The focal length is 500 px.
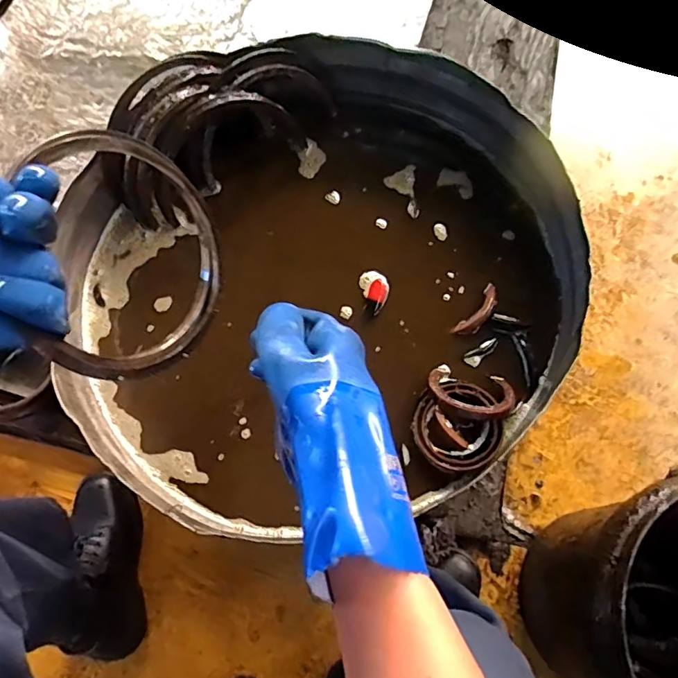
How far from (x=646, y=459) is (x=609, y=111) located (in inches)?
28.71

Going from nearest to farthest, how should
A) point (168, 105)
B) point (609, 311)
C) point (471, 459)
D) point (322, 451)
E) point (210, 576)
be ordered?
point (322, 451), point (471, 459), point (168, 105), point (210, 576), point (609, 311)

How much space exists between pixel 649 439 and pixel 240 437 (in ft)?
2.042

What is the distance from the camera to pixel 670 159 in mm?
1003

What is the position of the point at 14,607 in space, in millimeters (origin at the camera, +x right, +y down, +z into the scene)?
(-286, 237, 444)

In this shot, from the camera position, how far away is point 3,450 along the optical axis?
80.7 cm

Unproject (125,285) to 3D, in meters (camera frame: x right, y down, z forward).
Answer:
(-0.248, -0.062, 0.583)

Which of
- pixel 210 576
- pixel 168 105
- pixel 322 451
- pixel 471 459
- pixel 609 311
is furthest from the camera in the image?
pixel 609 311

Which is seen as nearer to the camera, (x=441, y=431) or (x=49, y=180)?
(x=49, y=180)

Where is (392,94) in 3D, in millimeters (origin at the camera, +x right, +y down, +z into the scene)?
(69, -316, 650)

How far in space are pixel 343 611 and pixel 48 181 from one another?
309mm

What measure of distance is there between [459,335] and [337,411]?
0.282 m

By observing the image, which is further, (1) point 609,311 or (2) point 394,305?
(1) point 609,311

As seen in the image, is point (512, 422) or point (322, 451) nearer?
point (322, 451)

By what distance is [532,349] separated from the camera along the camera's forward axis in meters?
0.535

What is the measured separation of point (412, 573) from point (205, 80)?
54.5 centimetres

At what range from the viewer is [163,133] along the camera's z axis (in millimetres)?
550

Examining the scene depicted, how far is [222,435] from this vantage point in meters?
0.517

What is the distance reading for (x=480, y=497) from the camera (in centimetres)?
72.0

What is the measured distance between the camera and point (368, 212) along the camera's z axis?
24.23 inches

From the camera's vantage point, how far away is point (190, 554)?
2.470ft

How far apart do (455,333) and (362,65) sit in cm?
35.8

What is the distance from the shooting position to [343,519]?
9.93 inches
